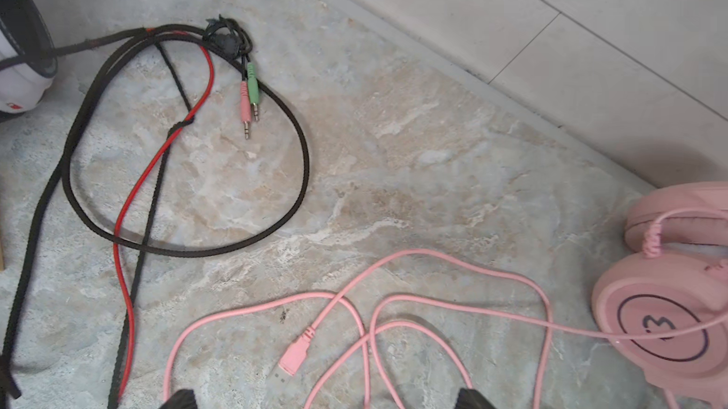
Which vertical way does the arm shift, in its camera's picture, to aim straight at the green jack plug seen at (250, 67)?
up
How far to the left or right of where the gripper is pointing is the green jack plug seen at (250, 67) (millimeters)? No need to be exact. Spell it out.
left: sixty millimetres
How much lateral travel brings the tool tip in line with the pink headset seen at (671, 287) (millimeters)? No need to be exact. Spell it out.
right: two hundred sixty-four millimetres
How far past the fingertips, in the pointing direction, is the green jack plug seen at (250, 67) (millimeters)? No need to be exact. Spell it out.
two hundred forty-five millimetres
